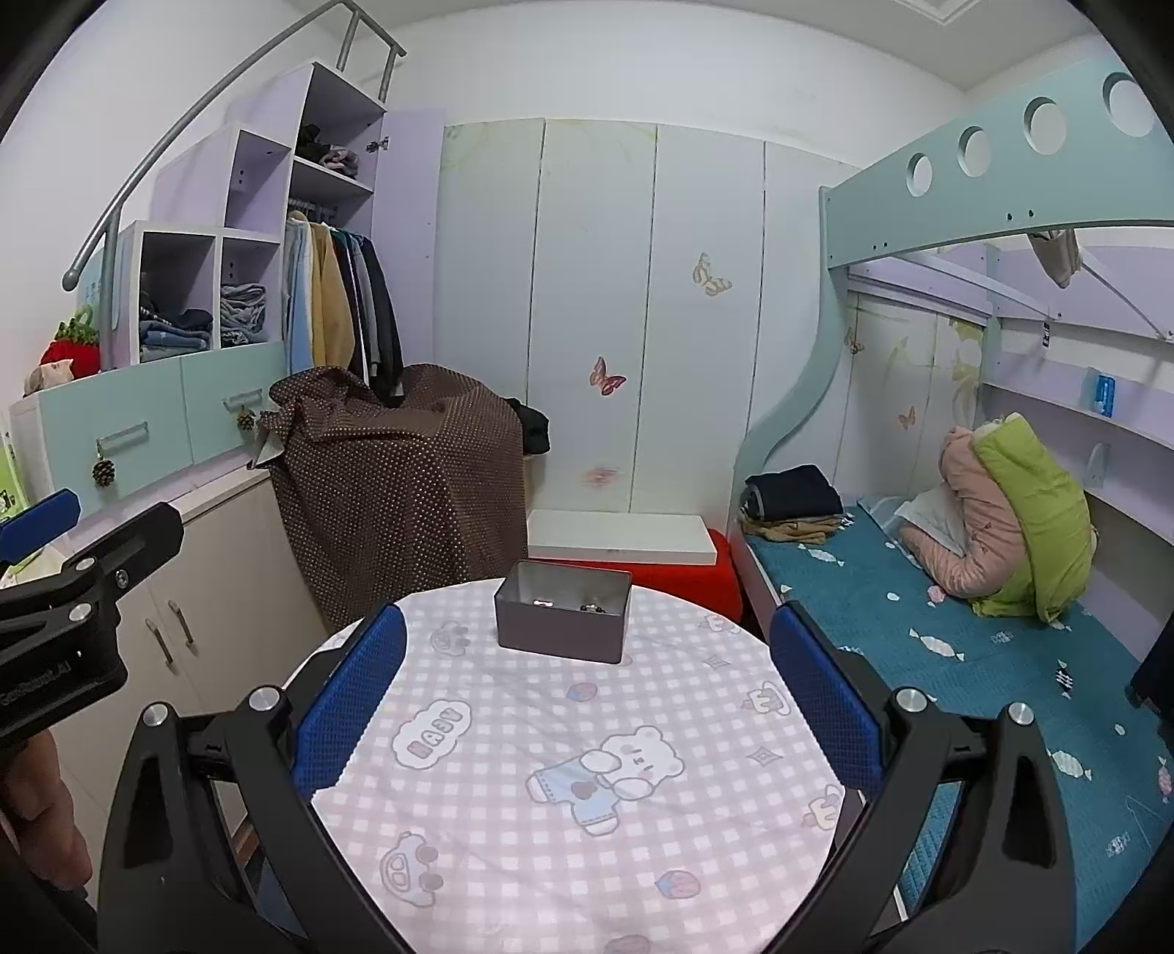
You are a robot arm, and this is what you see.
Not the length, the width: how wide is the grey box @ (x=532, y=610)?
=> 14 cm
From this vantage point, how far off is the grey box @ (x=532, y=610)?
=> 47 cm
